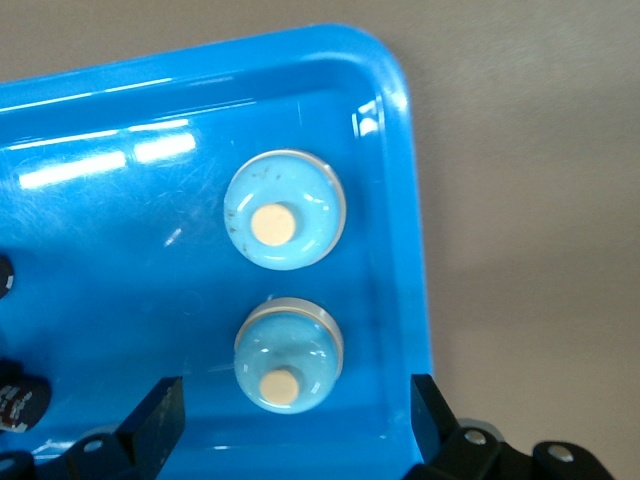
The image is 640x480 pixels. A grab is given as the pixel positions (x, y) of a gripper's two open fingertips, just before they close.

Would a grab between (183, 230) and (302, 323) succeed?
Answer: No

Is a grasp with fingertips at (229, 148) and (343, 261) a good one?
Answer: Yes

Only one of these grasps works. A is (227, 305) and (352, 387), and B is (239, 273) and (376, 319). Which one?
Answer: A

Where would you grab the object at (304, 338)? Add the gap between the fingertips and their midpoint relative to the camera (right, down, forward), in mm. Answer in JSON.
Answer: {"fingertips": [[220, 324], [361, 368]], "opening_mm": 85, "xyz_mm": [-18, 60, 222]}

